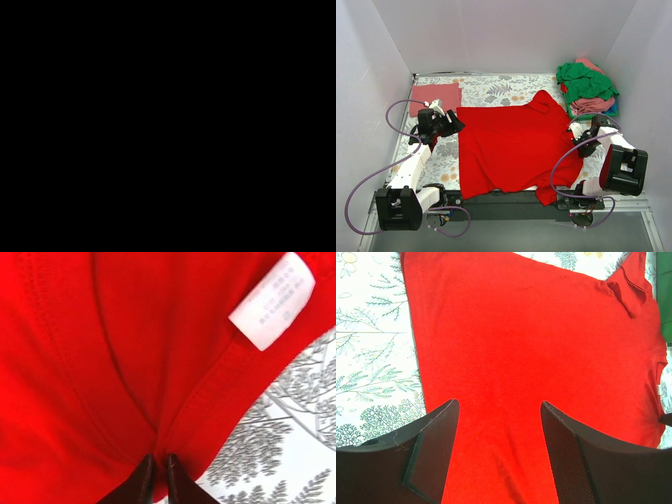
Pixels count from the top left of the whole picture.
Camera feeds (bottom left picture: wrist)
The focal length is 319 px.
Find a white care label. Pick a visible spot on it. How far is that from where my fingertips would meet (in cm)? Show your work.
Where the fingertips would meet: at (159, 459), depth ≈ 14.9 cm
White care label: at (273, 300), depth ≈ 10.1 cm
Ahead = object depth - fingertip depth = 10.1 - 14.9 = -4.8 cm
Right of the fingertips ≈ 3.7 cm
Down from the fingertips ≈ -5.7 cm
Distance = sqrt(ahead^2 + right^2 + down^2) = sqrt((-4.8)^2 + 3.7^2 + (-5.7)^2) = 8.3 cm
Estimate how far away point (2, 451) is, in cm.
15.1
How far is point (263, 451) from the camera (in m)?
0.147
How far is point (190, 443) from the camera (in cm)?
13.9
